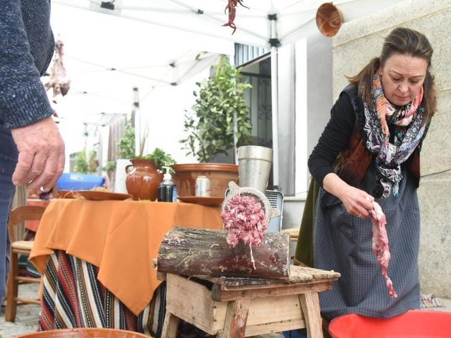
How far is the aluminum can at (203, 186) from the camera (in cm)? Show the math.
Opposite edges: (202, 175), (202, 197)
Real size ≈ 13.4 cm
Apparent size = 197 − 175 = 22 px
Focal length ≈ 470 px
Depth = focal length × real size ÷ apparent size = 470 × 13.4 ÷ 22 = 286.3 cm
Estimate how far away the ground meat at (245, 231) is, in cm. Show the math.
Opposite edges: (240, 193), (255, 268)
Real size ≈ 26.0 cm
Apparent size = √((255 − 240)² + (268 − 193)²) = 76 px
Depth = focal length × real size ÷ apparent size = 470 × 26.0 ÷ 76 = 160.8 cm
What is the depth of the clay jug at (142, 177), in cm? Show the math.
Opposite edges: (143, 158), (143, 200)
Real size ≈ 27.8 cm
Apparent size = 200 − 158 = 42 px
Depth = focal length × real size ÷ apparent size = 470 × 27.8 ÷ 42 = 311.1 cm
